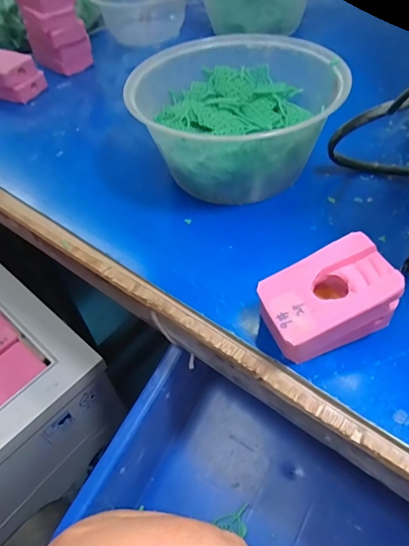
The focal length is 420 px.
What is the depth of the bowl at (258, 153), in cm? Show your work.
Edges: (122, 90), (351, 90)
Physical span ≈ 19.3 cm
Span in the image = 351 − 122 = 229 px
Depth = focal length × physical span ÷ span in the image = 420 × 19.3 ÷ 229 = 35.4 cm
